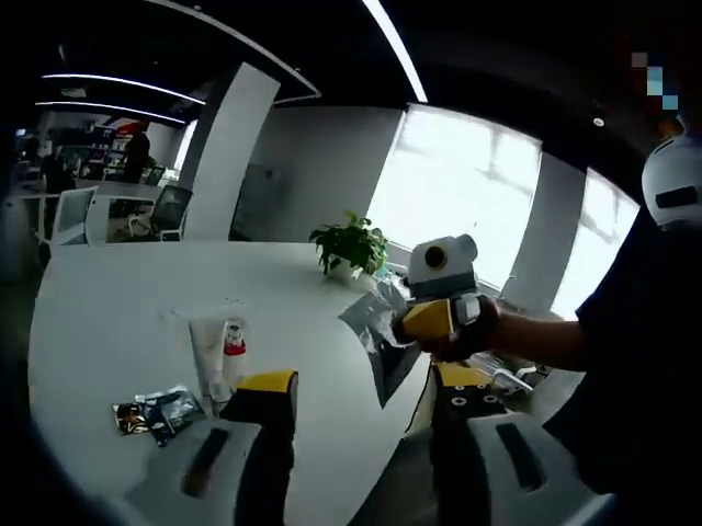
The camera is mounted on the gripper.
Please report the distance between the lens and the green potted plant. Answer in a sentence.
I'd estimate 43.2 inches.

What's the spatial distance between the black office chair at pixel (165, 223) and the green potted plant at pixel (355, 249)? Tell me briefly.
roughly 70.9 inches

